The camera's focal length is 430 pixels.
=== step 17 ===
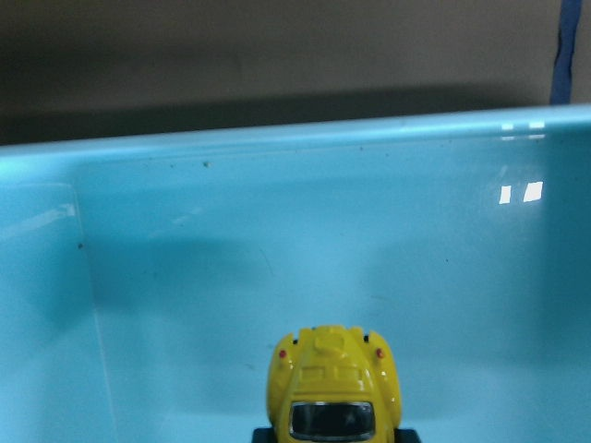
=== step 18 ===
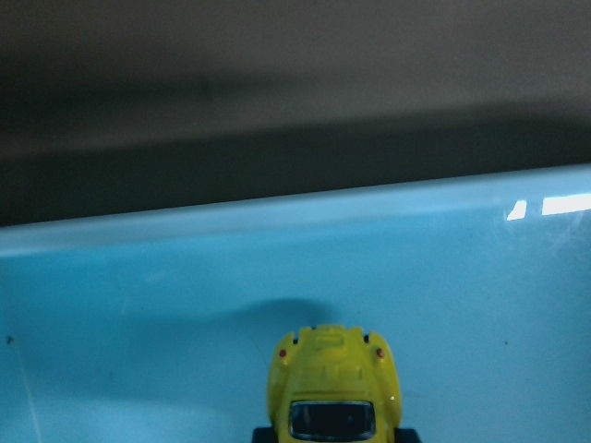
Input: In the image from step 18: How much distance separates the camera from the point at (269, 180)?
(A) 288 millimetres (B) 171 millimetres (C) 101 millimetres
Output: B
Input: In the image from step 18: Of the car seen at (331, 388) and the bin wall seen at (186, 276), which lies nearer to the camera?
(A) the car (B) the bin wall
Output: A
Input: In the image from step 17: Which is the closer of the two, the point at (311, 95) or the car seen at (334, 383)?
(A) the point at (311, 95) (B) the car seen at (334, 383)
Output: B
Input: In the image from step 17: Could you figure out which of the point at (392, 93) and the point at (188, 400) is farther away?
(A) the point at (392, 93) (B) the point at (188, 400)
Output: B
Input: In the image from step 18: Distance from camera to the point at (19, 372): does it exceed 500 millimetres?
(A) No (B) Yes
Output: A
